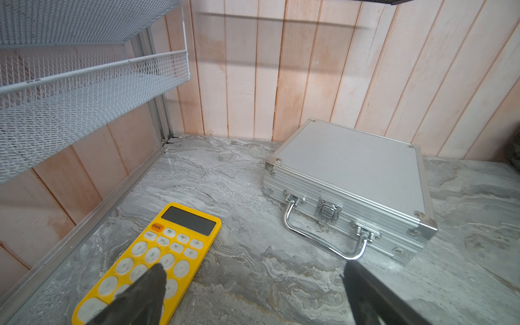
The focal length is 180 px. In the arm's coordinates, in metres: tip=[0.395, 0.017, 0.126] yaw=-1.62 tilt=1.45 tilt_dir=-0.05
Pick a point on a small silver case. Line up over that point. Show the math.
Small silver case: pixel (351, 169)
Where the gripper would land: below the image
Gap right in the image ≈ 0.141 m
Gap up in the image ≈ 0.165 m
Image right, in the arm's axes = (cos(yaw), sin(yaw)) = (cos(-1.62), sin(-1.62)) = (-0.049, -0.999)
Image up, in the arm's axes = (-sin(yaw), cos(yaw)) = (0.999, -0.049)
Move = gap right × image right + gap up × image up = 0.141 × (-0.049, -0.999) + 0.165 × (0.999, -0.049) = (0.158, -0.149) m
Goal = tip + move = (0.395, 0.017) + (0.158, -0.149) = (0.553, -0.132) m
Length of the move = √(0.158² + (-0.149)²) = 0.217 m
Lined up already (within 0.02 m)? 0.217 ≥ 0.02, so no
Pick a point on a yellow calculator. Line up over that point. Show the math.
Yellow calculator: pixel (157, 253)
Where the gripper would land: below the image
Gap right in the image ≈ -0.107 m
Gap up in the image ≈ 0.068 m
Image right, in the arm's axes = (cos(yaw), sin(yaw)) = (cos(-1.62), sin(-1.62)) = (-0.049, -0.999)
Image up, in the arm's axes = (-sin(yaw), cos(yaw)) = (0.999, -0.049)
Move = gap right × image right + gap up × image up = -0.107 × (-0.049, -0.999) + 0.068 × (0.999, -0.049) = (0.073, 0.104) m
Goal = tip + move = (0.395, 0.017) + (0.073, 0.104) = (0.468, 0.121) m
Length of the move = √(0.073² + 0.104²) = 0.127 m
Lined up already (within 0.02 m)? 0.127 ≥ 0.02, so no
